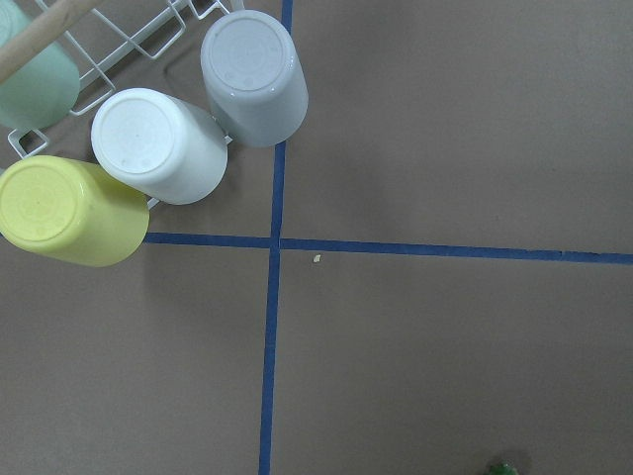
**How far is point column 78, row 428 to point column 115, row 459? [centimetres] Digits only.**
4.3

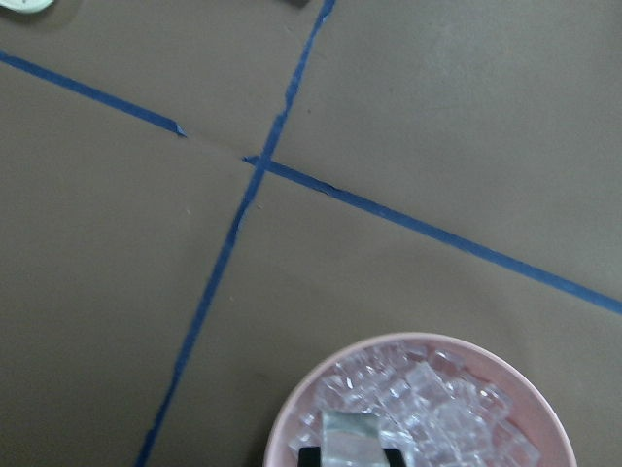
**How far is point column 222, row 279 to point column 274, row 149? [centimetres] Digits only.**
12.5

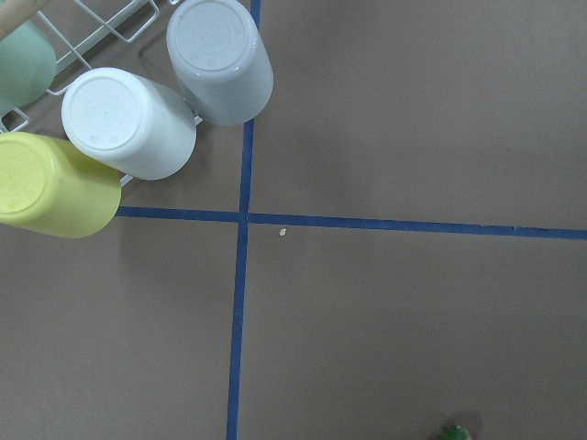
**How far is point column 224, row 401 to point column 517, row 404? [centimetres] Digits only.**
28.2

